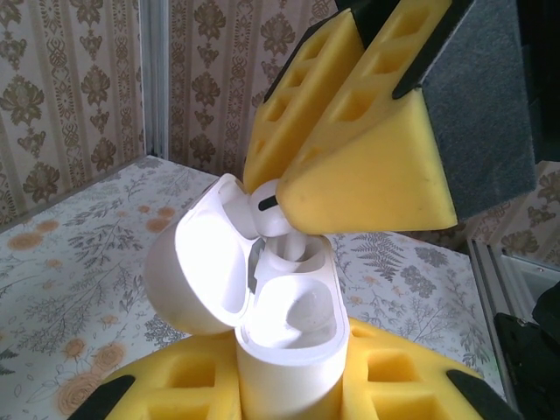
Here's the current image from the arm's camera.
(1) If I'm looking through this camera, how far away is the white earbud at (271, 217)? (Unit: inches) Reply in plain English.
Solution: Seen from the camera, the white earbud at (271, 217) lies at a depth of 4 in.
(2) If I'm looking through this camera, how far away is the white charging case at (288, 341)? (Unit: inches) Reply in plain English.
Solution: Seen from the camera, the white charging case at (288, 341) lies at a depth of 3 in.
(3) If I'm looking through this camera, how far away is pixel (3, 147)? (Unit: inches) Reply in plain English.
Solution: Seen from the camera, pixel (3, 147) lies at a depth of 19 in.
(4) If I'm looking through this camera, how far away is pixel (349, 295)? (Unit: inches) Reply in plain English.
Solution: Seen from the camera, pixel (349, 295) lies at a depth of 20 in.
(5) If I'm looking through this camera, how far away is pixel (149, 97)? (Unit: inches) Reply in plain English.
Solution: Seen from the camera, pixel (149, 97) lies at a depth of 29 in.
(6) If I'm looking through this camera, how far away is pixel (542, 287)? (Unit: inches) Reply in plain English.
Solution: Seen from the camera, pixel (542, 287) lies at a depth of 24 in.
